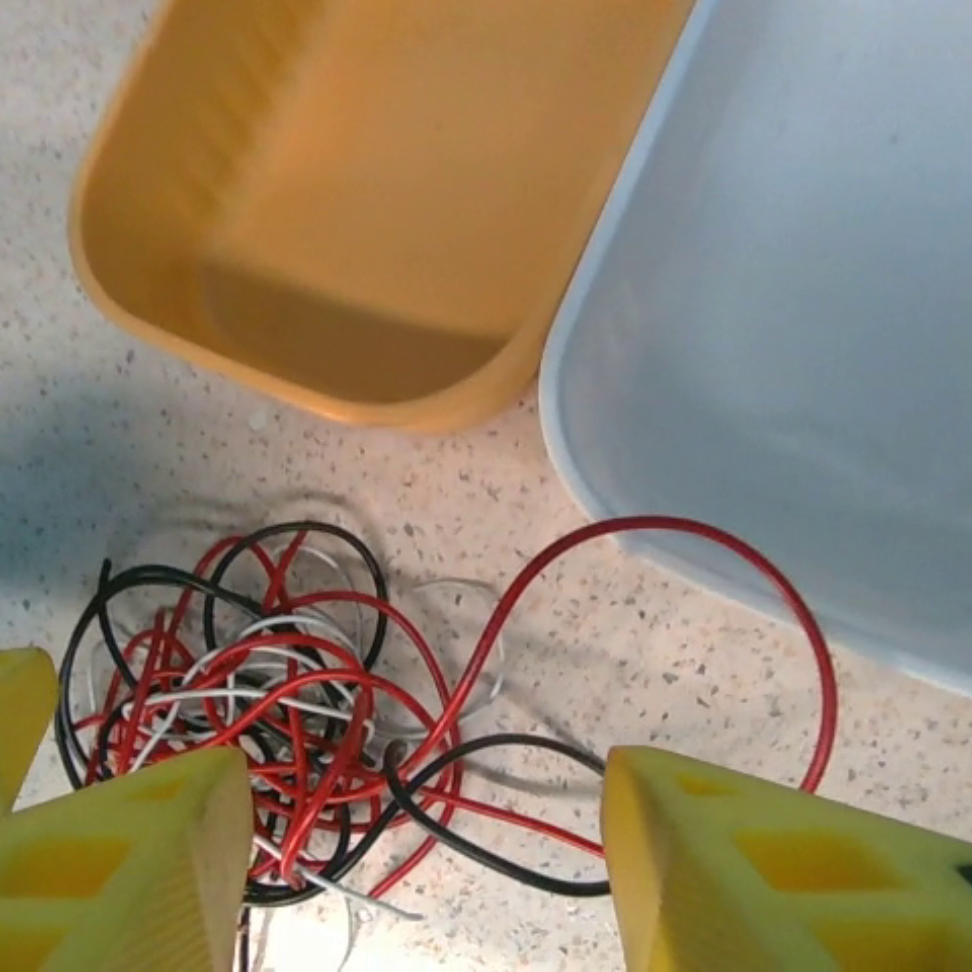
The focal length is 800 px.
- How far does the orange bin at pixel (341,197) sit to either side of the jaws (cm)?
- Measured left/right from the fingertips, the orange bin at pixel (341,197) sits 3.0 centimetres left.
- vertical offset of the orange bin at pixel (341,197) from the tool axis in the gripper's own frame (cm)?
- For the arm to point straight at the orange bin at pixel (341,197), its up/down shift in the end effector's frame is 4.0 centimetres up.
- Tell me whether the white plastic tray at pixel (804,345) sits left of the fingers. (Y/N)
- N.
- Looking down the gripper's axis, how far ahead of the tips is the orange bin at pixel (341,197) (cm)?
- The remaining forward travel before the fingers are even with the orange bin at pixel (341,197) is 25.2 centimetres.
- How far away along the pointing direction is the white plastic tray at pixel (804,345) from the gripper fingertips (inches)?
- The approach-axis offset between the TCP and the white plastic tray at pixel (804,345) is 7.1 inches.
